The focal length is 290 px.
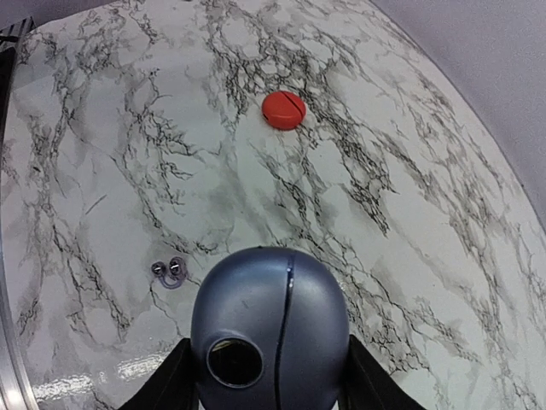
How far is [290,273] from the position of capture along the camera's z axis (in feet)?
0.256

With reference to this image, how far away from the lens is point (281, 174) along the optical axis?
0.976ft

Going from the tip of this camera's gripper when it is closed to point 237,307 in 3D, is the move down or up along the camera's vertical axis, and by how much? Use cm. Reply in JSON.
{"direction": "up", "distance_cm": 2.4}

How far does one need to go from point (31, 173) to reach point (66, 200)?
65 millimetres

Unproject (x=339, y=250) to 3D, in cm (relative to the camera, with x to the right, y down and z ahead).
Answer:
(7.0, 4.5, 27.3)

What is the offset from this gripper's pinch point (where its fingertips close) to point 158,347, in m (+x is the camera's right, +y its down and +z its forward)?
(-0.090, 0.067, 0.119)

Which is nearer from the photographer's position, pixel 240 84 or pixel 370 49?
pixel 240 84

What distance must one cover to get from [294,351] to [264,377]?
0.038 feet

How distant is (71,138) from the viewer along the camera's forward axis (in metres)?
0.279

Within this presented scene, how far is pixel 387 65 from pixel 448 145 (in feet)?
0.539

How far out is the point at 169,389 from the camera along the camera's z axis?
6.2cm

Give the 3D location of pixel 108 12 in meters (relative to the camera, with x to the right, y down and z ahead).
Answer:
(-0.273, -0.331, 0.387)

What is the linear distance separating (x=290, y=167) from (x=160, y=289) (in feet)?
0.569

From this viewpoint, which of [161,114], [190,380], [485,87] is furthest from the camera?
[485,87]

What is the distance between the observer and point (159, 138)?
0.966 ft

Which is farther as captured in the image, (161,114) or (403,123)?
(403,123)

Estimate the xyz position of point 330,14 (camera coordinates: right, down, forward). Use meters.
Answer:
(0.119, -0.346, 0.459)

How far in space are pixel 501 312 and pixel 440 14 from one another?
0.526m

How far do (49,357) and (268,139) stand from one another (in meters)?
0.310

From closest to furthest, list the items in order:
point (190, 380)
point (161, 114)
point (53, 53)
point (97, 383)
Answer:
point (190, 380) → point (97, 383) → point (161, 114) → point (53, 53)

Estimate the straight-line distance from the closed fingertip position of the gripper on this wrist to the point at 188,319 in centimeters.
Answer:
15.6

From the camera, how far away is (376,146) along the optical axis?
0.335 meters

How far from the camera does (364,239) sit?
0.924ft

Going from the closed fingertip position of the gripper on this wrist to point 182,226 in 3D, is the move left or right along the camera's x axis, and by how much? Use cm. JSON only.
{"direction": "left", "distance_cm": 7.6}

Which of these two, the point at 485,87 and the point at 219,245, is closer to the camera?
the point at 219,245

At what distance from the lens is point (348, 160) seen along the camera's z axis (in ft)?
1.047

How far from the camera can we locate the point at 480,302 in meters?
0.270
